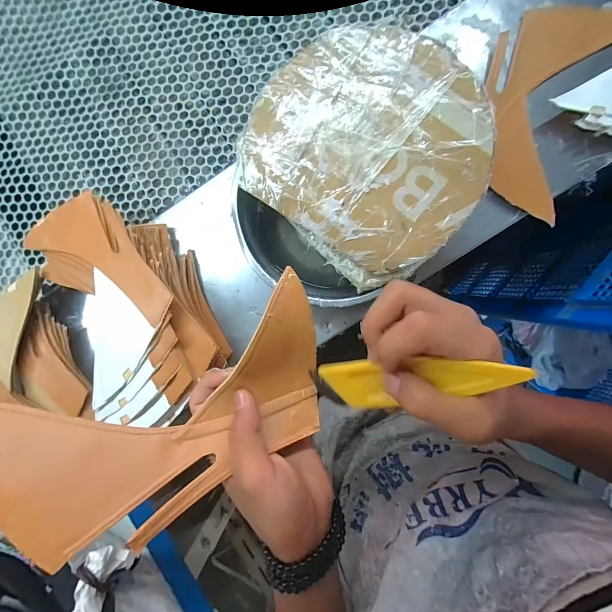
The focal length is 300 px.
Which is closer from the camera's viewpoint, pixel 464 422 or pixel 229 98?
pixel 464 422

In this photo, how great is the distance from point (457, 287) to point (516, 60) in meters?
0.700

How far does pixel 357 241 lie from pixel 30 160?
48.4 centimetres

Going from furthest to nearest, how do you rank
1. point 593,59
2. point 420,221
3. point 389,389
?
point 593,59
point 420,221
point 389,389

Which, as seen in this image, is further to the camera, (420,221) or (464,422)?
(420,221)

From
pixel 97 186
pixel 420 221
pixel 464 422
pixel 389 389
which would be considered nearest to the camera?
pixel 464 422

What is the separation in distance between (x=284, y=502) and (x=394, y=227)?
0.238 metres

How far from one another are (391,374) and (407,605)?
0.203 m

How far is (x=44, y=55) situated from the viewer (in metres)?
0.433

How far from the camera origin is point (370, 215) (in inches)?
11.18

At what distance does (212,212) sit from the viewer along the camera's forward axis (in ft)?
1.242

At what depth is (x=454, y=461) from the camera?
34.1 cm

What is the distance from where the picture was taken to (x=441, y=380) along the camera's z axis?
0.180m

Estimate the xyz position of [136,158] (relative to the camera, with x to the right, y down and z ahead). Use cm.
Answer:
(-23.0, -20.0, 41.3)

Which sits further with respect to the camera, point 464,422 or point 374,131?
point 374,131

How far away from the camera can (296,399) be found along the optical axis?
251 millimetres

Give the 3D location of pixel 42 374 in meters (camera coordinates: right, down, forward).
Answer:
(-0.315, 0.081, 0.365)

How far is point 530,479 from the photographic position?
312 mm

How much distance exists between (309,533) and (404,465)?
191 millimetres

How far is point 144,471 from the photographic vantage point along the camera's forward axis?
8.00 inches

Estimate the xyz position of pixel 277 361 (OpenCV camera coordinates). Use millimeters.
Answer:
(-22, 44, 240)

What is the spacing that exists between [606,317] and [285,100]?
50.6 centimetres

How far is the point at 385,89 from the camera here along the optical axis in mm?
283
